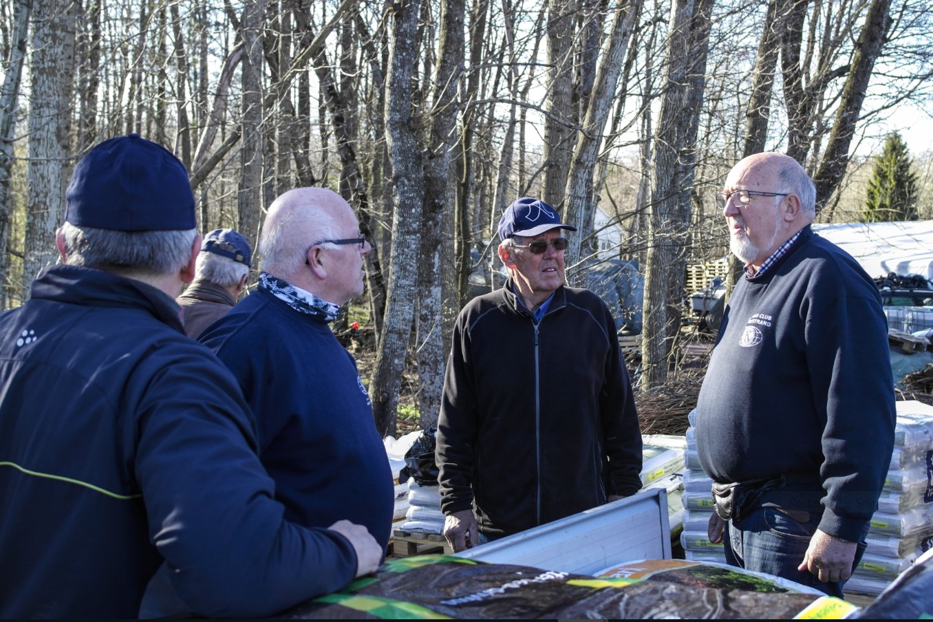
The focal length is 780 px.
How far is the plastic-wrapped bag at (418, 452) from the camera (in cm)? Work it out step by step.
Edge pixels: (430, 426), (430, 486)
Actual size ≈ 34.7 cm
Size in the image = 486 - 426 = 60 px
Depth = focal length * actual size / size in the image = 780 * 34.7 / 60 = 451.1 cm
